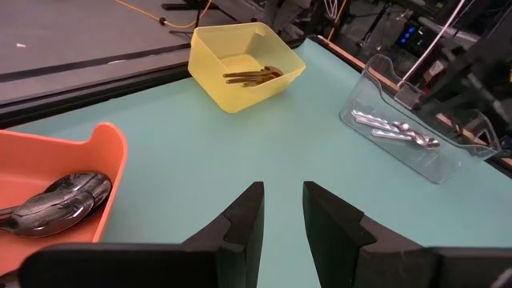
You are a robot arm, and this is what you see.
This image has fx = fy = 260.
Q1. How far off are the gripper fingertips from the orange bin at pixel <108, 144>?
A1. 17.4 cm.

